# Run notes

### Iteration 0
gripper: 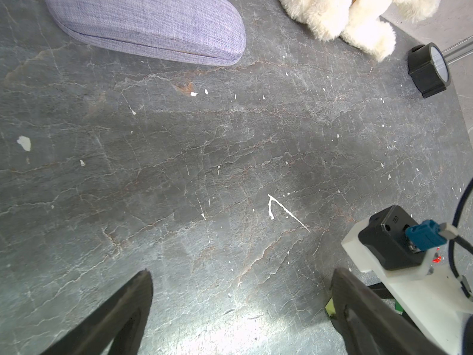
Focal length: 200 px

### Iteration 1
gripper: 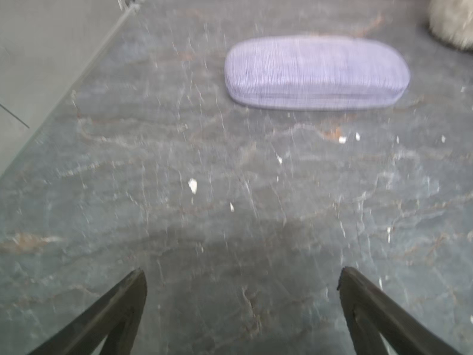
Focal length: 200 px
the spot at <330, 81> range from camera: 0.151m.
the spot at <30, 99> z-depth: 0.232m.
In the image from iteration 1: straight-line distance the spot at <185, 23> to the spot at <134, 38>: 0.067m.
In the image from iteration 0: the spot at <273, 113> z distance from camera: 0.239m.
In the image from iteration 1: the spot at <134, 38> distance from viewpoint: 0.244m.
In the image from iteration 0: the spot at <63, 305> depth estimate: 0.135m.
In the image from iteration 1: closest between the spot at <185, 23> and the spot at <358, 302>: The spot at <358, 302>.
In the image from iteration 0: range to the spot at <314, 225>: 0.240m.
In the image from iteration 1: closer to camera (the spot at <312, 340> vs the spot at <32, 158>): The spot at <312, 340>.
